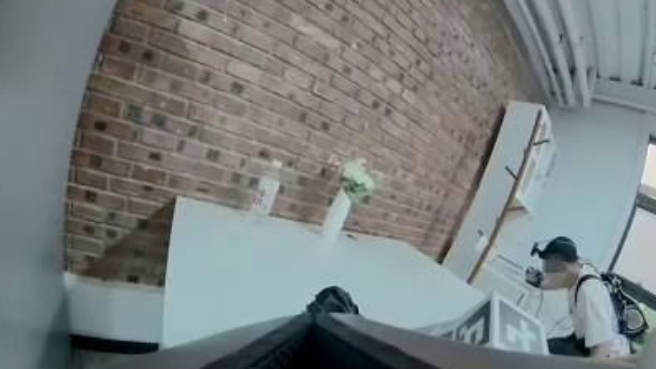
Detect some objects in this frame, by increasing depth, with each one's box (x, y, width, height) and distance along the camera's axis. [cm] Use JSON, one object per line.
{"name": "white bottle", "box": [250, 161, 33, 56], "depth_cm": 78.6}
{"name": "white flower vase", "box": [321, 189, 31, 53], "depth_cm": 92.3}

